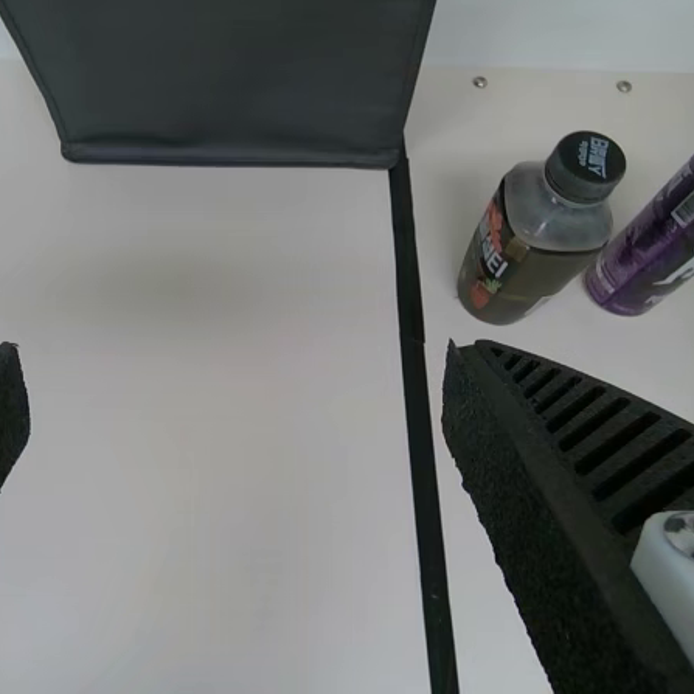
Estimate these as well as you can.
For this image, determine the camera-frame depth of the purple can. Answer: 0.392 meters.
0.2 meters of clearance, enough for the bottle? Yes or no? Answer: Yes.
